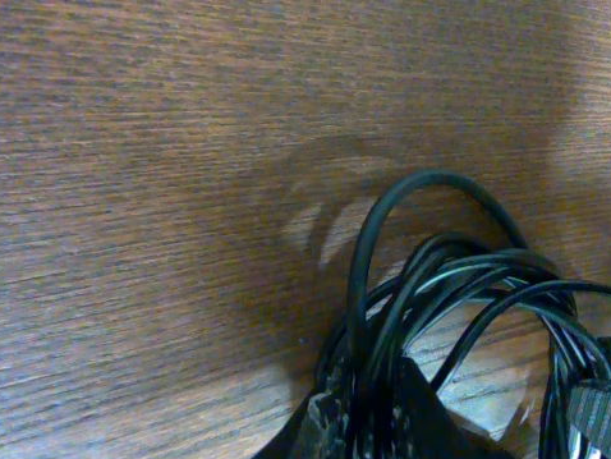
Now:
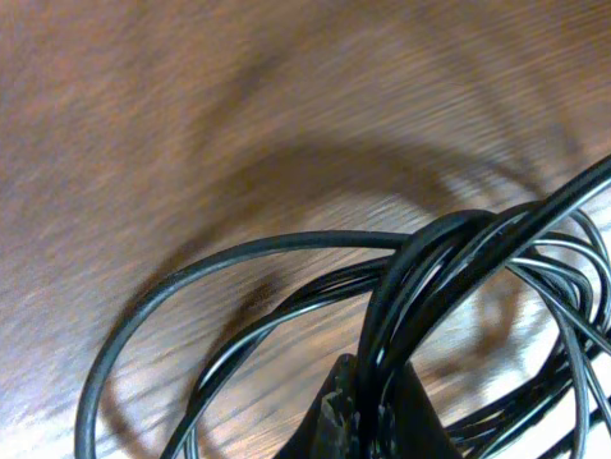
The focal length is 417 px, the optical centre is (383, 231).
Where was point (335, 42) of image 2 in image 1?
[244, 142]
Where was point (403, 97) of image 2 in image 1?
[307, 212]
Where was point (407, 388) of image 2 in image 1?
on the gripper
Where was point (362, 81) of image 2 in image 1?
[265, 186]
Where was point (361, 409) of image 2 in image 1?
on the gripper
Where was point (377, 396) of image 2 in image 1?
on the gripper
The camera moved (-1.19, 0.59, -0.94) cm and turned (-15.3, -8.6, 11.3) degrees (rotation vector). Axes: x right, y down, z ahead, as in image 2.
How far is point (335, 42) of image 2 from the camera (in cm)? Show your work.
Match in image 1: (244, 142)
Lens distortion: small
Without the rotation = (244, 142) rotated by (15.3, 8.6, -11.3) degrees = (275, 48)
Disparity in x = 275 − 335 = -60 px
Pixels from centre = 275 − 383 = -108 px
Depth = (focal length × move right − pixels from centre × move ahead) / disparity = (417 × (-1.19) − (-108) × (-0.94)) / (-60) = (-496.23 − 101.52) / (-60) = -597.75 / (-60) = 10.0 cm
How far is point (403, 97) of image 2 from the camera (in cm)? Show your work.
Match in image 1: (307, 212)
Lens distortion: small
Without the rotation = (307, 212) rotated by (15.3, 8.6, -11.3) degrees = (355, 108)
Disparity in x = 355 − 403 = -48 px
Pixels from centre = 355 − 383 = -28 px
Depth = (focal length × move right − pixels from centre × move ahead) / disparity = (417 × (-1.19) − (-28) × (-0.94)) / (-48) = (-496.23 − 26.32) / (-48) = -522.55 / (-48) = 10.9 cm
